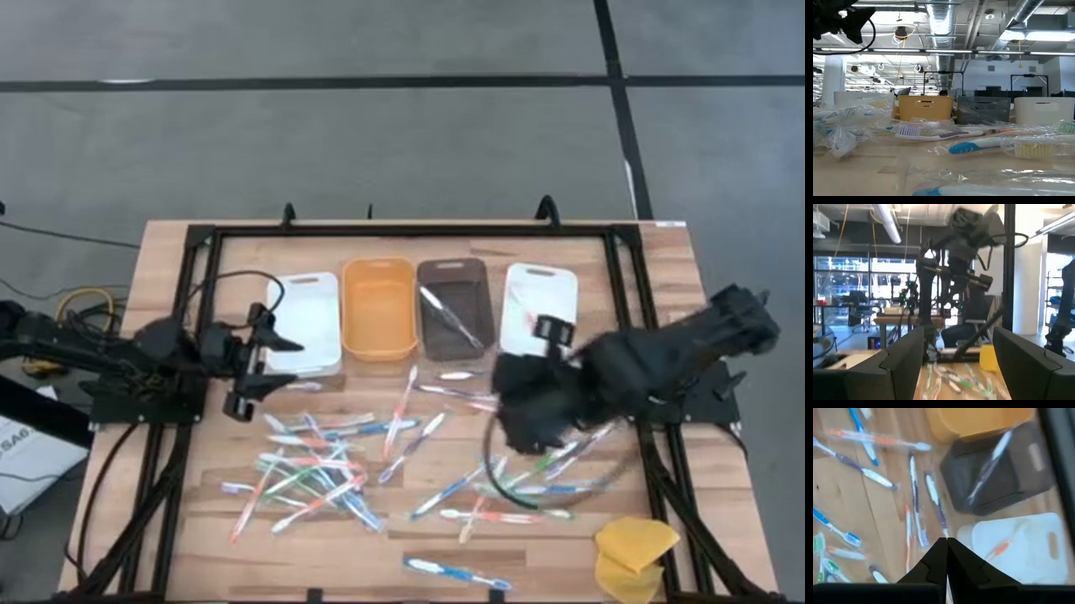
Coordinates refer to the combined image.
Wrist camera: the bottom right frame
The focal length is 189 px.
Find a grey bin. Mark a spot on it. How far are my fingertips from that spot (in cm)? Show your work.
Where the fingertips would meet: at (947, 545), depth: about 10.9 cm
Grey bin: at (998, 472), depth: about 42.7 cm
Ahead = object depth - fingertip depth = 42.7 - 10.9 = 31.8 cm
Right of the fingertips: about 14.6 cm
Down from the fingertips: about -11.2 cm
Distance = sqrt(ahead^2 + right^2 + down^2) = sqrt(31.8^2 + 14.6^2 + (-11.2)^2) = 36.7 cm
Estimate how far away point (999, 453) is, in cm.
37.0
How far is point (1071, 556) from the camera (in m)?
0.473
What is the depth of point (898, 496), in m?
0.361
